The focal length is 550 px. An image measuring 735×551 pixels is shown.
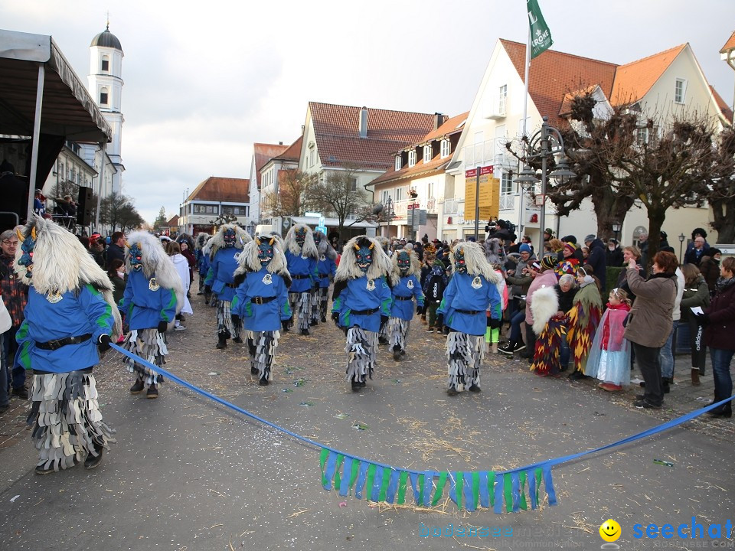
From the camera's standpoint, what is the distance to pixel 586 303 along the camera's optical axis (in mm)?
7932

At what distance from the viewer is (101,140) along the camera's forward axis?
1178cm

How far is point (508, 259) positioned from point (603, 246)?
1899 mm

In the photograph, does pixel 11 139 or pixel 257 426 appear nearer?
pixel 257 426

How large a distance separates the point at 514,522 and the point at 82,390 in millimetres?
3543

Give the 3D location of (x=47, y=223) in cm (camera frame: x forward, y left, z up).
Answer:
(467, 273, 44)

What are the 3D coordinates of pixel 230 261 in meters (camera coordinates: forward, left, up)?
(10.19, 2.55, 0.26)

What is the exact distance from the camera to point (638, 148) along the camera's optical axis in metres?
17.3

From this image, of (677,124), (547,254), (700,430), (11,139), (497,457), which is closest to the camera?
(497,457)

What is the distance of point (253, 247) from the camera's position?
7.52 m

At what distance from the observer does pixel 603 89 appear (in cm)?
3075

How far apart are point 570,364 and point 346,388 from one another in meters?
4.02

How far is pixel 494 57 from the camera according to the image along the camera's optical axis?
31.5 metres

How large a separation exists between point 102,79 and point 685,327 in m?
77.1

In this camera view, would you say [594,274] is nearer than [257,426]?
No

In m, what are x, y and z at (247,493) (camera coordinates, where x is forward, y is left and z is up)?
(4.19, 0.92, -1.66)

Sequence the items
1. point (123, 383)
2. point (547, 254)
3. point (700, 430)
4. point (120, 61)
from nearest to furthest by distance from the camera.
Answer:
point (700, 430) < point (123, 383) < point (547, 254) < point (120, 61)

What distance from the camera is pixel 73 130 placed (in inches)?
453

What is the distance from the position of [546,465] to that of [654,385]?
11.5 feet

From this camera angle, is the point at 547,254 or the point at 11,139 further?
the point at 11,139

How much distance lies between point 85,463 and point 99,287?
148 centimetres

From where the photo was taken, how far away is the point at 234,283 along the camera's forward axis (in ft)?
25.4

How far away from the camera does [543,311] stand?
27.4ft
